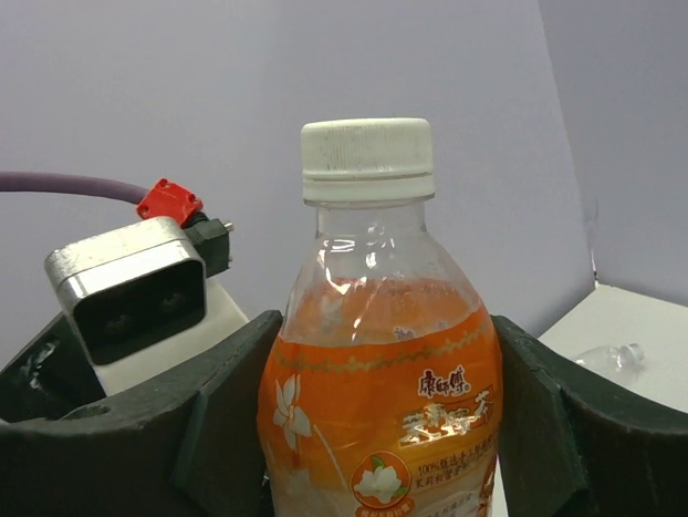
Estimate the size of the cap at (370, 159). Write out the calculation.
Actual size ≈ 2.8 cm
Opposite edges: (303, 162), (431, 157)
Size in pixels = √((431 − 303)² + (162 − 157)²) = 128 px
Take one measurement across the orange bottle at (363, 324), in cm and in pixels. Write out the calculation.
Actual size ≈ 4.8 cm
Opposite edges: (283, 324), (491, 324)
Size in pixels = 491 − 283 = 208 px
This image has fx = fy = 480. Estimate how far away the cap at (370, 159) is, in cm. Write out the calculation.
Distance from the camera = focal length × actual size ÷ size in pixels = 480 × 2.8 ÷ 128 = 10.5 cm
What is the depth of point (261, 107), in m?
0.55
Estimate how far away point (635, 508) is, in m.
0.06
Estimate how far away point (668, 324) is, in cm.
79.7
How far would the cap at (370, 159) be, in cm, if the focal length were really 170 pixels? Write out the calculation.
Distance from the camera = focal length × actual size ÷ size in pixels = 170 × 2.8 ÷ 128 = 3.7 cm
